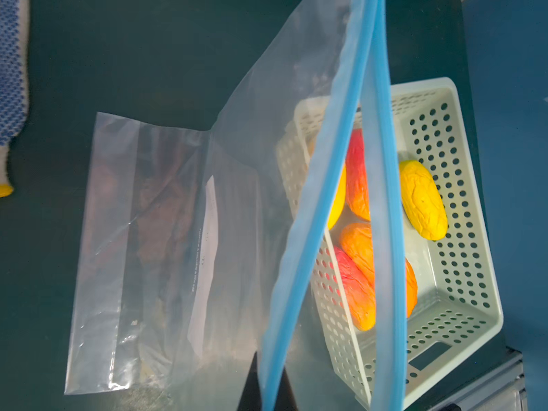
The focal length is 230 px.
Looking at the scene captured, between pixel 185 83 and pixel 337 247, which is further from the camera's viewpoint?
pixel 337 247

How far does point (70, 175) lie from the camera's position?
220 mm

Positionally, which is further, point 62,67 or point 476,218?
point 476,218

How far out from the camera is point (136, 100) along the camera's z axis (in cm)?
24.6

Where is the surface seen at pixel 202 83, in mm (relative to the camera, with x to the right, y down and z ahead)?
(-83, -130, 273)

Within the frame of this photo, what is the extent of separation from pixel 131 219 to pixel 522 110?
624 millimetres

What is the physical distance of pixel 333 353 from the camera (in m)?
0.287

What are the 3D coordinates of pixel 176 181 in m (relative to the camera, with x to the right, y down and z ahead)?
(-0.108, -0.023, 0.252)

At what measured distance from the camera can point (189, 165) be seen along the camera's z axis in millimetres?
258

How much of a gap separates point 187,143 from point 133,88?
7.3 centimetres

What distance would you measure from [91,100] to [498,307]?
0.546 meters

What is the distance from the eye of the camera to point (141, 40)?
25.3 centimetres

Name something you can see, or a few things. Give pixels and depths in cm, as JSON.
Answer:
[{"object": "light blue zipper", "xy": [302, 249], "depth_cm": 6.5}]

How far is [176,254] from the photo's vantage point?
0.242 meters

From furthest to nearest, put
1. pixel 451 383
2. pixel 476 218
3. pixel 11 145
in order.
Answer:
pixel 451 383 → pixel 476 218 → pixel 11 145

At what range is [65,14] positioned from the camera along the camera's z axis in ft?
0.755

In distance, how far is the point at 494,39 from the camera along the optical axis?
44.0 centimetres

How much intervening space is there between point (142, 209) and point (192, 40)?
0.617ft
